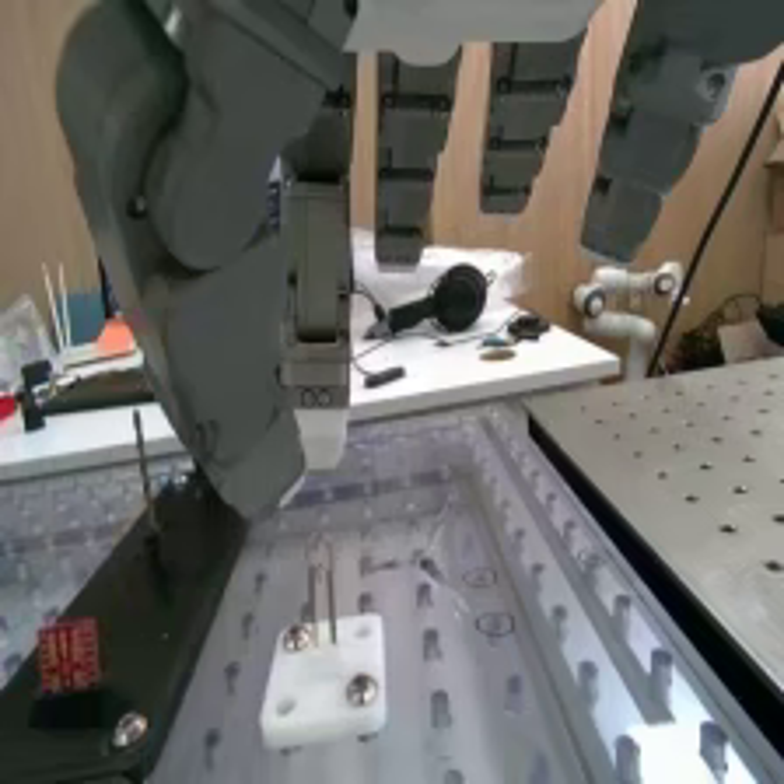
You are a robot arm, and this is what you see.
**If the white block near (323,701) started tipping sideways toward the headphones, which side of the white block near (323,701), right or left as the camera sees it, would need a brace?
A: left B: right**
B

**If the image is cropped to the columns between its right edge and the headphones's center, is the white block near (323,701)'s center inside the crop?
A: no B: yes**
A

**With only the camera's flash lighting them and equally reflective surfaces, which should I tell someone will look brighter, the white block near (323,701) or the headphones?
A: the headphones B: the white block**
B

**Trimming the image from the top edge downward, which of the headphones or the white block near (323,701) stays visible longer?
A: the headphones B: the white block**
B

**In a Cartesian frame with y pointing up over the image, would subtracting the y of the headphones from the y of the white block near (323,701) give a negative or positive number?
A: positive B: negative**
B

**If the true camera distance of the white block near (323,701) were mistakenly recorded as the distance of the headphones, would the recorded value for the headphones be too high or too low?
A: too low B: too high**
A

